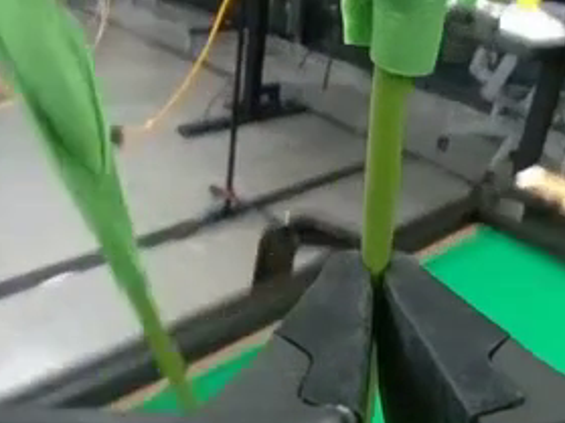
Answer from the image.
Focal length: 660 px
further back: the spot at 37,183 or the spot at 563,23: the spot at 37,183
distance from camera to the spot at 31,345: 1.57 m
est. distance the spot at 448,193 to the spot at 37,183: 1.51 m
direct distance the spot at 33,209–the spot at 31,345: 0.66 m
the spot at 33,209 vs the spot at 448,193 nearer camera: the spot at 33,209
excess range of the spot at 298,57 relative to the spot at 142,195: 1.62 m
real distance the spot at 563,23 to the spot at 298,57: 2.20 m
